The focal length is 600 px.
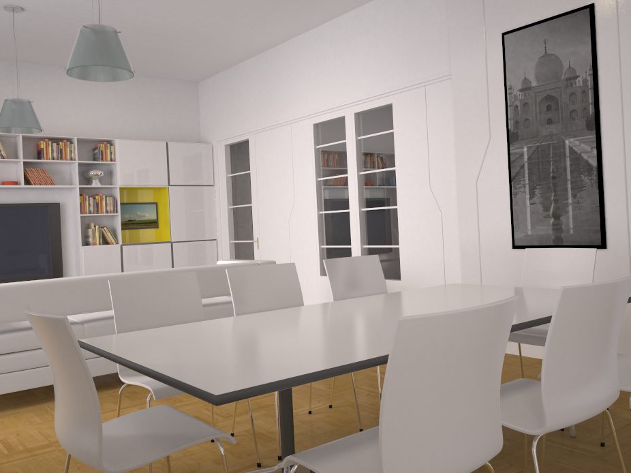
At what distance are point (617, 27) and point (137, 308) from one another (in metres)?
3.69

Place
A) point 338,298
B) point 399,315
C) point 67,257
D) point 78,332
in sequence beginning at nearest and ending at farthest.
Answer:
point 399,315
point 338,298
point 78,332
point 67,257

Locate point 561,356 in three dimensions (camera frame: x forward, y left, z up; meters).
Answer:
(1.91, -0.78, -0.38)

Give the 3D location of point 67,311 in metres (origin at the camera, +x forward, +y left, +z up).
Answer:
(4.34, 1.76, -0.53)

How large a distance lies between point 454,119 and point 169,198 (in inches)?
193

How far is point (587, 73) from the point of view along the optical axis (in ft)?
14.3

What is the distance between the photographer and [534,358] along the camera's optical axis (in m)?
4.84

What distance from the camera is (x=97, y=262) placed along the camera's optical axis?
823 centimetres

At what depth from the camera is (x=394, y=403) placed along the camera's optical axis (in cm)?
147

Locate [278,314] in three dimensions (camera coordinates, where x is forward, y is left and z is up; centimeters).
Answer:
(297, 18, -38)

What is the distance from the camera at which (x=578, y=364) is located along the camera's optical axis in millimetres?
1965

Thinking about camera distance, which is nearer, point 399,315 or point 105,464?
point 105,464

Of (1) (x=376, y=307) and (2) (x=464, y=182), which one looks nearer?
(1) (x=376, y=307)

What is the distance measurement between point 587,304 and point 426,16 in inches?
178

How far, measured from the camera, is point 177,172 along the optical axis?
352 inches

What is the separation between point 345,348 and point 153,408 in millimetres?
817

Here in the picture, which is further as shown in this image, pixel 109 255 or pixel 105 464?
pixel 109 255

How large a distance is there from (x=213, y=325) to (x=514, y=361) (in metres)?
2.93

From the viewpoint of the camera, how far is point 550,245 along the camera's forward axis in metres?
4.67

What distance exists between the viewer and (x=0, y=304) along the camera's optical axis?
4.08 meters

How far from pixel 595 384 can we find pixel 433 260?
12.6 ft

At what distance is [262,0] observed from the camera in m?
6.20

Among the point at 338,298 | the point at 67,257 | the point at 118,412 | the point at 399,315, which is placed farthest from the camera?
the point at 67,257
